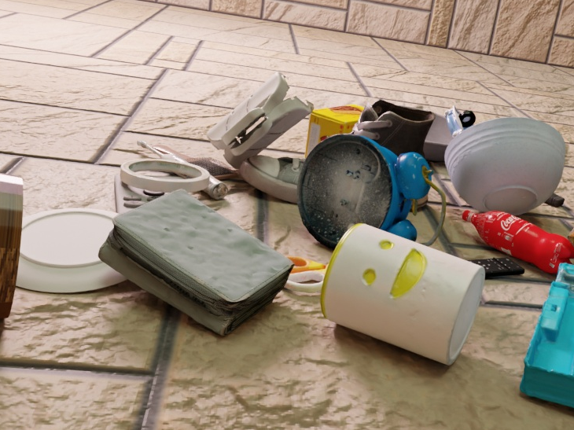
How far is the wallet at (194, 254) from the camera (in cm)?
58.1
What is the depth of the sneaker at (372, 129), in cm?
86.8
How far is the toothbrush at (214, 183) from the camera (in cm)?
86.3
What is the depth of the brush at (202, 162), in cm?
90.9
